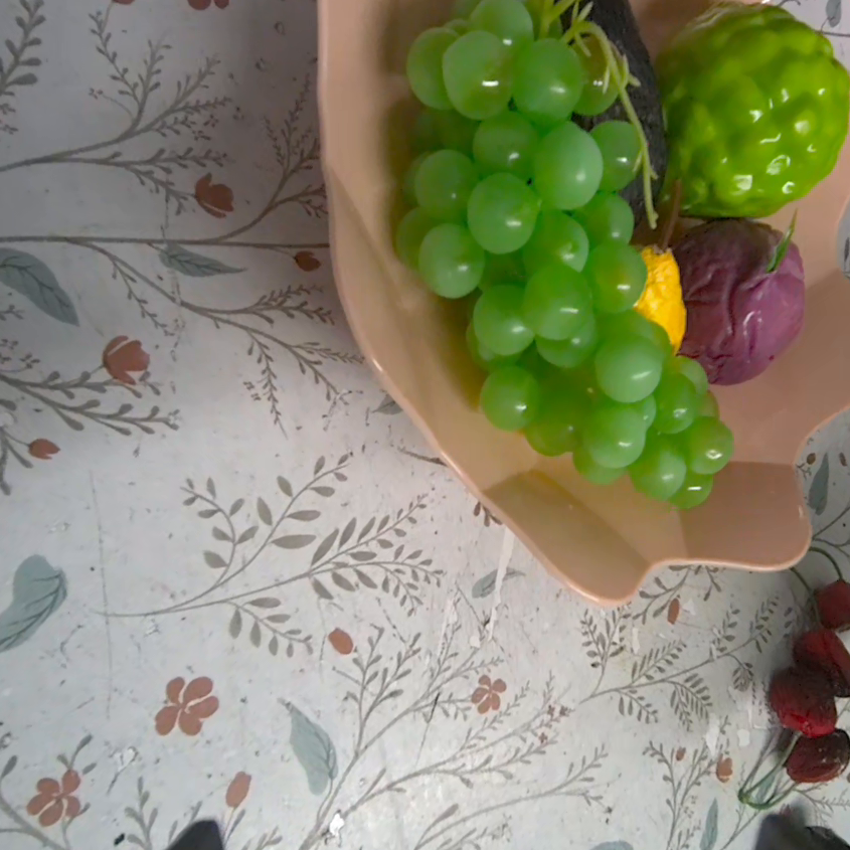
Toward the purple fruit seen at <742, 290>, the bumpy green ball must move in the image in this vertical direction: down.
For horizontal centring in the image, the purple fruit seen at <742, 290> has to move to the left.
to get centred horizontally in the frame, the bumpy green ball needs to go left.
